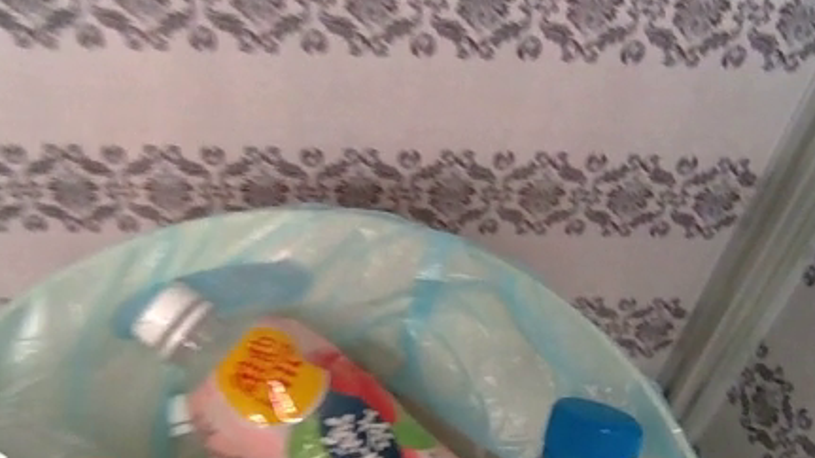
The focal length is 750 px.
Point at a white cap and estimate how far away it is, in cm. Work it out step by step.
Location: (176, 309)
Edges: (145, 343), (193, 292)
Size in the image = sqrt((193 - 145)^2 + (343 - 292)^2) = 70 px
True size: about 2.8 cm
Distance from the camera = focal length * true size / size in the image = 750 * 2.8 / 70 = 30.0 cm
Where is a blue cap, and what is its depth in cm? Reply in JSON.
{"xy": [592, 436], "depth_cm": 23.3}
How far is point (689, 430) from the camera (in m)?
0.61
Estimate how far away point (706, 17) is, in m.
0.41
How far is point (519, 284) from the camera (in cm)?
29.0
